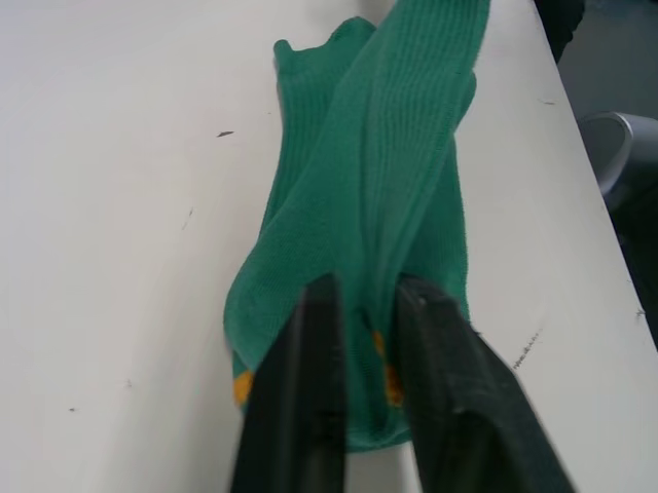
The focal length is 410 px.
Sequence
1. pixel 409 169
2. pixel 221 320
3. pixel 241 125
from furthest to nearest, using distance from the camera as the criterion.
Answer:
1. pixel 241 125
2. pixel 221 320
3. pixel 409 169

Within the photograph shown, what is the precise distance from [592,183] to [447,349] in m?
0.144

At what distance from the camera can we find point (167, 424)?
121mm

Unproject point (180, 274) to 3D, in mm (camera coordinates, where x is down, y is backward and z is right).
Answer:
(10, -148, -54)

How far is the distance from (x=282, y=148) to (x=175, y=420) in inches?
4.39

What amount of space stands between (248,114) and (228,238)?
7.4 centimetres

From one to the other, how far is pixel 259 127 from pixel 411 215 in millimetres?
123

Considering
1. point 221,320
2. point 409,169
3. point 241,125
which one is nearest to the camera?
point 409,169

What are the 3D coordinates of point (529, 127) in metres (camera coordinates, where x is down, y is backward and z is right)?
(-0.056, -0.187, 0.095)

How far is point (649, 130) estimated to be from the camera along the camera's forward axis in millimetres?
326

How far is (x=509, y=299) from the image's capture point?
0.140 m

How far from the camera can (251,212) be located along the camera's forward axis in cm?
16.4

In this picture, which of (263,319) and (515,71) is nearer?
(263,319)

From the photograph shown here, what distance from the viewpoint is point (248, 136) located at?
18.9 centimetres

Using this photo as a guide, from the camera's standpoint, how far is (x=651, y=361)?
0.127 m

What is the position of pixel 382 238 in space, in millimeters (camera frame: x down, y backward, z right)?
(-2, -94, 13)

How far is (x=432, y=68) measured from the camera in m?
0.099

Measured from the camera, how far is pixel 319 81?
0.186 meters

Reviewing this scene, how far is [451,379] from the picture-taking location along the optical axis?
63 mm

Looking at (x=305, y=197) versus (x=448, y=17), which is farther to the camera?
(x=305, y=197)

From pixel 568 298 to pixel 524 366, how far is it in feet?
0.103

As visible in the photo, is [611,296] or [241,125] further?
[241,125]

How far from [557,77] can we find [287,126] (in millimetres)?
145
